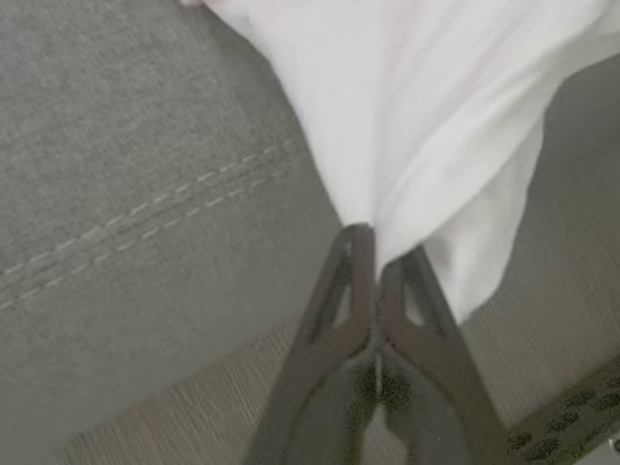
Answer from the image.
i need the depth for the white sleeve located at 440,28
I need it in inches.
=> Looks like 4.8 inches.
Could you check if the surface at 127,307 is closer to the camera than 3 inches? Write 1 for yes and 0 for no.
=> 0
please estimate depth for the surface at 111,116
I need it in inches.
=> The surface at 111,116 sits about 6.6 inches away.
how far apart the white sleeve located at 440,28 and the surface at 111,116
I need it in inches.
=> Around 3.6 inches, point to point.
